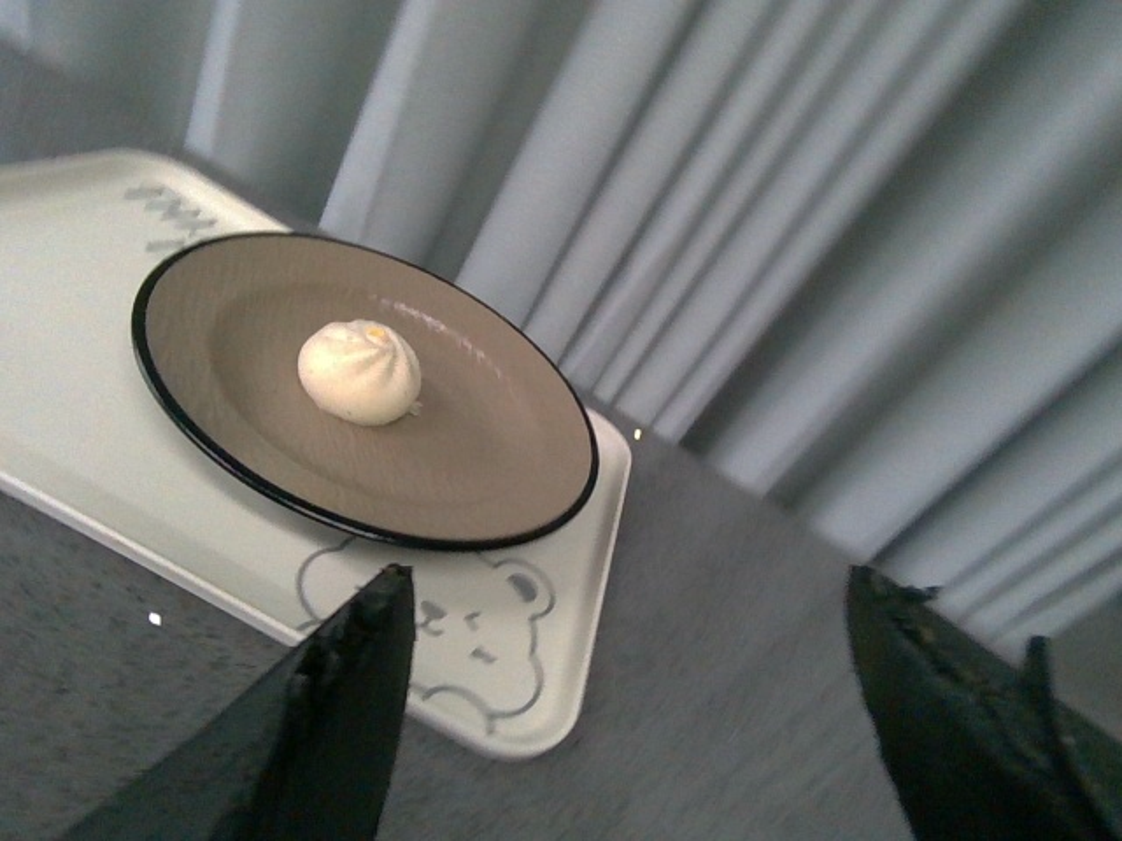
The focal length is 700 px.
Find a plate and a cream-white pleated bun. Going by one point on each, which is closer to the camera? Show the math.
Plate: pixel (493, 465), depth: about 36.2 cm
Cream-white pleated bun: pixel (360, 372), depth: about 32.2 cm
Compare the depths: 32.2 < 36.2
Answer: cream-white pleated bun
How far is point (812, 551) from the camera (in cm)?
53.6
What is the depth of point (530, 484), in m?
0.35
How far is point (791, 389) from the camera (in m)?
0.52
